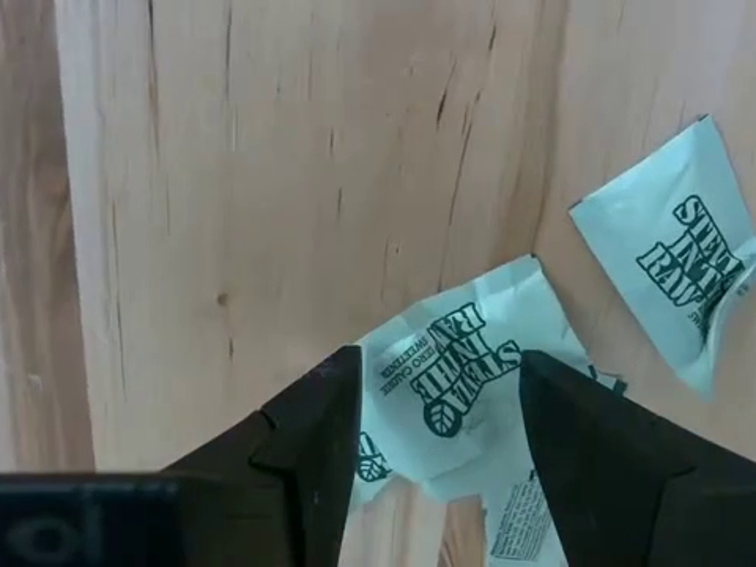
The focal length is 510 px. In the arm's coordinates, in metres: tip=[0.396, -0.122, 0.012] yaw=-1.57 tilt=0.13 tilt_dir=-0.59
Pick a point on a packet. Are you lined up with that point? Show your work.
Packet: pixel (449, 397)
Going straight down, the gripper lands at: (442, 359)
Gap right in the picture ≈ 0.002 m
Gap up in the picture ≈ -0.010 m
Picture right, in the arm's axes = (cos(yaw), sin(yaw)) = (cos(-1.57), sin(-1.57)) = (0.001, -1.000)
Picture up, in the arm's axes = (-sin(yaw), cos(yaw)) = (1.000, 0.001)
Move = gap right * picture right + gap up * picture up = 0.002 * (0.001, -1.000) + (-0.010) * (1.000, 0.001) = (-0.010, -0.002) m
Goal = tip + move = (0.396, -0.122) + (-0.010, -0.002) = (0.386, -0.124) m
Distance to move = sqrt((-0.010)^2 + (-0.002)^2) = 0.010 m
Lined up (within 0.02 m)? 0.010 < 0.02, so yes
